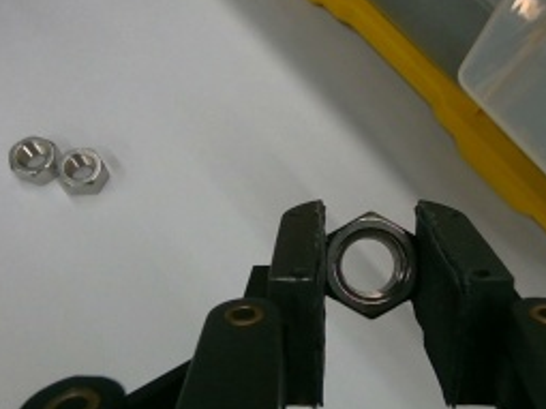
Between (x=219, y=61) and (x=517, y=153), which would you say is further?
(x=219, y=61)

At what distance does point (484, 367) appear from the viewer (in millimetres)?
66

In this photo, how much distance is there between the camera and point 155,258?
0.24m

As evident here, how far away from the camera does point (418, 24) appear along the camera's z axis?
0.873 ft

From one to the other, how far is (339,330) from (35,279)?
5.83 inches

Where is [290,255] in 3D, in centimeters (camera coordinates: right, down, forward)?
(0.3, 0.8, 7.3)

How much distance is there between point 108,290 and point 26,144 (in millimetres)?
86

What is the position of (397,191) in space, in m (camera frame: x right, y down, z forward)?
(0.072, -0.008, 0.264)

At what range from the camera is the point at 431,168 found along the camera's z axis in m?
0.27

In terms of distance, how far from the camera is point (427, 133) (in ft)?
0.92

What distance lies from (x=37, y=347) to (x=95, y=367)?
0.03 meters

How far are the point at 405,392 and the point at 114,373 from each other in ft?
0.45

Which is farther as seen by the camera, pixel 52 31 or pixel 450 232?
pixel 52 31

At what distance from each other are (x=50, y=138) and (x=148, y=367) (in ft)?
0.44

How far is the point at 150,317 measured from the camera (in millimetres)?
230

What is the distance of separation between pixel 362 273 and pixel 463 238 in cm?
17.2

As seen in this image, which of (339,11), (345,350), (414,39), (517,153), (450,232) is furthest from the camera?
(339,11)

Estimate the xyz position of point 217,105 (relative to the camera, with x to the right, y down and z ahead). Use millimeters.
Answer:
(-31, -57, 279)

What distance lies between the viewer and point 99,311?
0.23 meters

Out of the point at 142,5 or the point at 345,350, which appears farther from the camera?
the point at 142,5

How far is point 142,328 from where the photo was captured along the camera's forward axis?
0.23m

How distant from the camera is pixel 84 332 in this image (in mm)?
226

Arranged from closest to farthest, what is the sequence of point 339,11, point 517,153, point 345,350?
point 345,350 < point 517,153 < point 339,11
